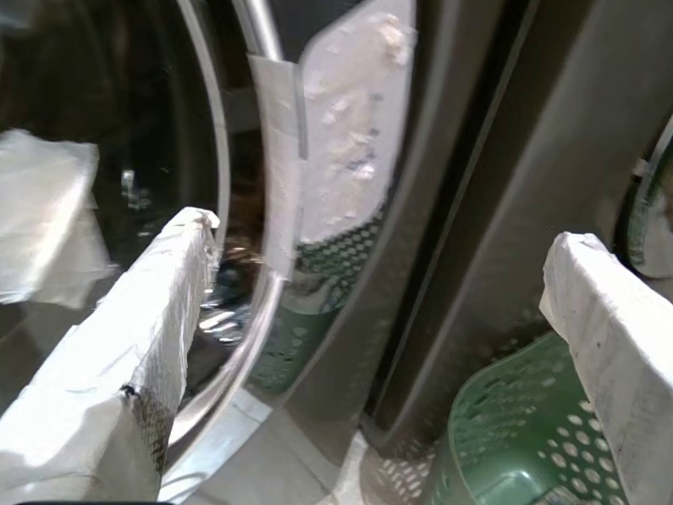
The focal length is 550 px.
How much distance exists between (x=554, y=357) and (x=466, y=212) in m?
0.28

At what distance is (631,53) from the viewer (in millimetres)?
271

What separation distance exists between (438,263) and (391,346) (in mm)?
117

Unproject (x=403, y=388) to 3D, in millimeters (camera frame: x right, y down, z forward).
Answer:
(59, 121, 492)

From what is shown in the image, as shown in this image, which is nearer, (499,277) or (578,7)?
(578,7)

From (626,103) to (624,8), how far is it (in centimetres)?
6.6

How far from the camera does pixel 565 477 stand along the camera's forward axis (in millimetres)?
637

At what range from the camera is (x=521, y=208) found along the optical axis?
341 mm

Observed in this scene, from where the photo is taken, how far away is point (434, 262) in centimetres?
37.4

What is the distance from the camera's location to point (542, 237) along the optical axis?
37.6cm

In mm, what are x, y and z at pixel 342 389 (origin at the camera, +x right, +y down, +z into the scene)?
(4, 109, 438)

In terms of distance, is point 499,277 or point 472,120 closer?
point 472,120

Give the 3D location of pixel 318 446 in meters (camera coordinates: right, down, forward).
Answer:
(-0.016, 0.173, 0.486)

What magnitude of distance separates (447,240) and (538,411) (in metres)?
0.36

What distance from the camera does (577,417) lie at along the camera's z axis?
0.59 metres

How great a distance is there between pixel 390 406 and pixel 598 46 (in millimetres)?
368

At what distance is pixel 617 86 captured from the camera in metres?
0.29

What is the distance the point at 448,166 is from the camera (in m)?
0.31

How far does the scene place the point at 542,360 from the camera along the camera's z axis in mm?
539

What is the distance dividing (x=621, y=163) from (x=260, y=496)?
375 millimetres
